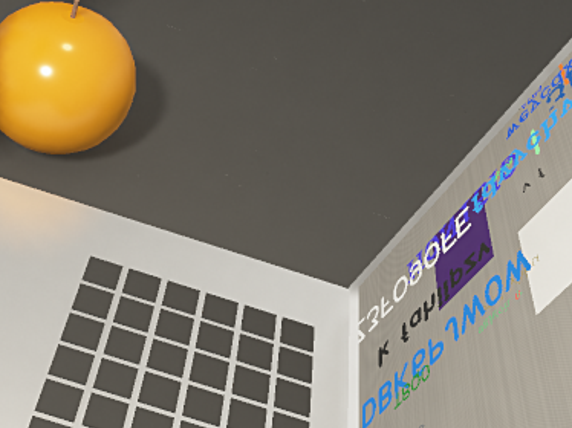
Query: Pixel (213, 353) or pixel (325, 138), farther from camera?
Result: Pixel (325, 138).
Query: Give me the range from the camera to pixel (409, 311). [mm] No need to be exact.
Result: Around 419 millimeters.
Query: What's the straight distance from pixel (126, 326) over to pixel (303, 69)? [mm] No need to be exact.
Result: Around 309 millimeters.
